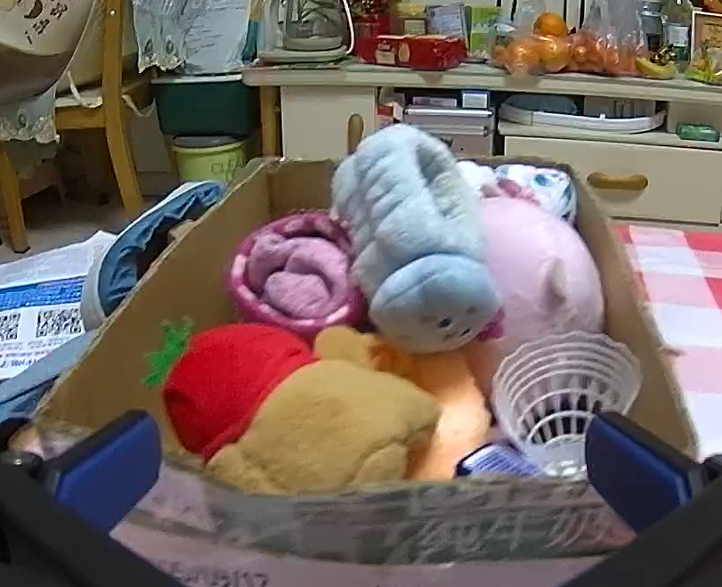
Q: Looking at this photo, what's the depth of the point at 129,64? A rough figure will do.
A: 1.33 m
Q: closer one? the point at 313,440 / the point at 321,296
A: The point at 313,440
Q: Tell me how far into the scene the point at 305,189 sits, measured from the camera. A rough figure will do.
A: 0.40 m
